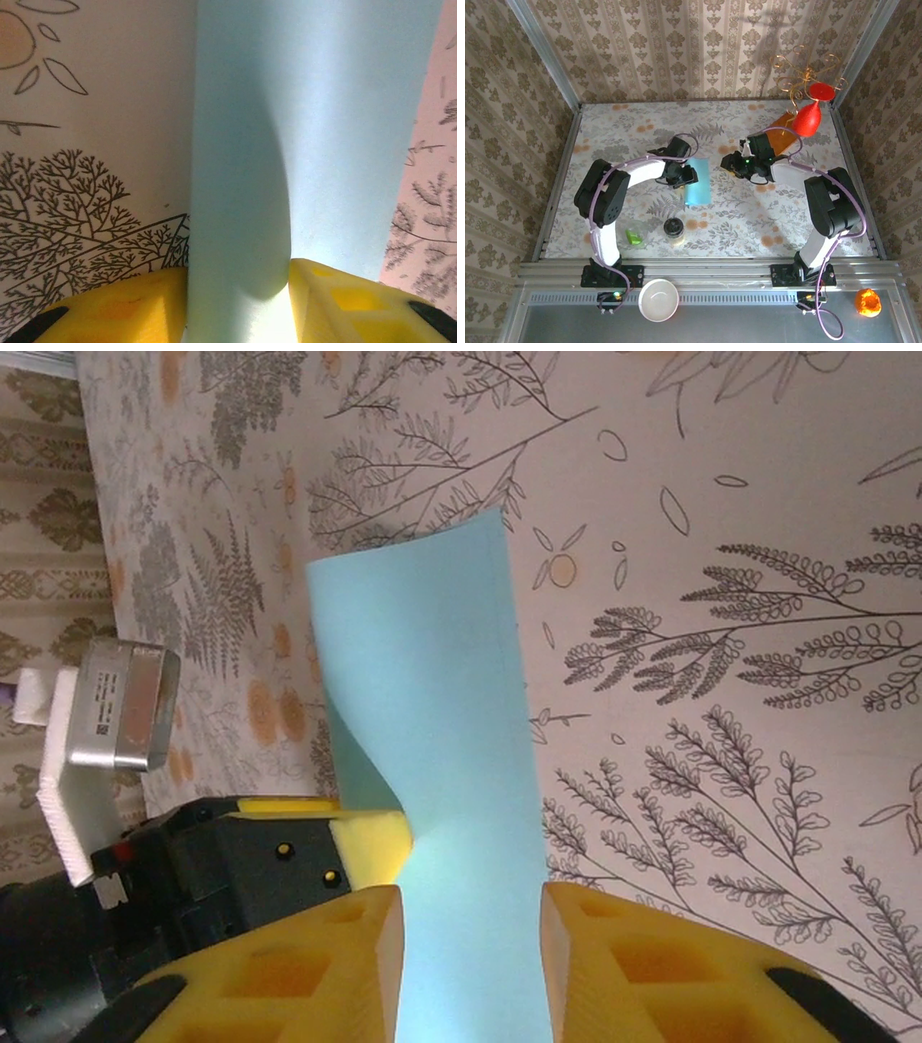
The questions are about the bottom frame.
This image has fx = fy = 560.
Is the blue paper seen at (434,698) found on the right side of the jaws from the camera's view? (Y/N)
N

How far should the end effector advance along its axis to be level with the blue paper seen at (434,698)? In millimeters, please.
119

